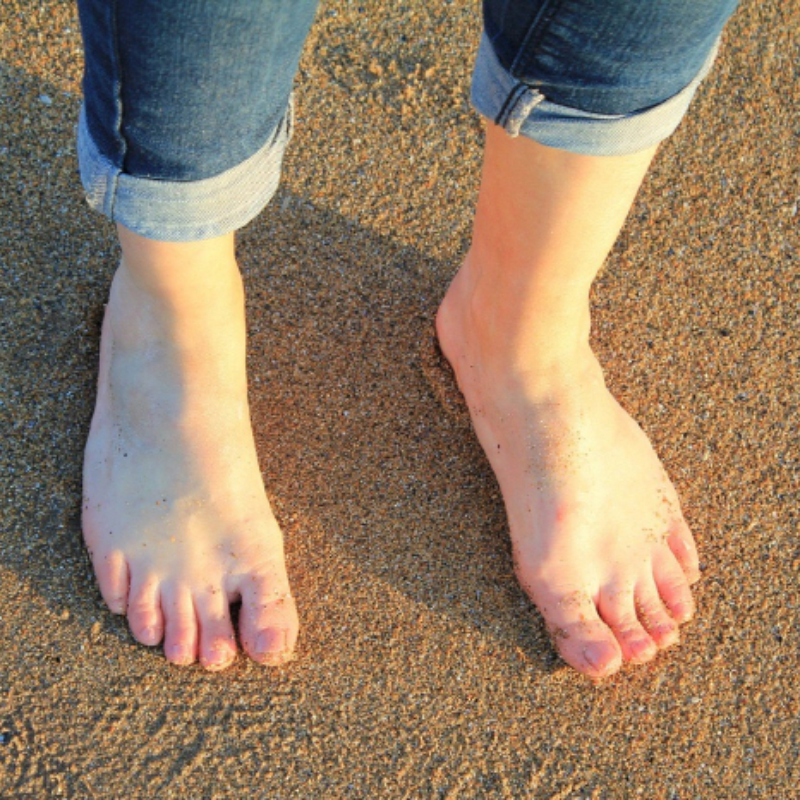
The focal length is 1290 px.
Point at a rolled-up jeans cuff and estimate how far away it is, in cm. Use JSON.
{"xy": [569, 119], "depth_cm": 65.4}
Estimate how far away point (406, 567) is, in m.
0.87
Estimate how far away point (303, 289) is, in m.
0.94
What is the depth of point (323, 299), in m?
0.94
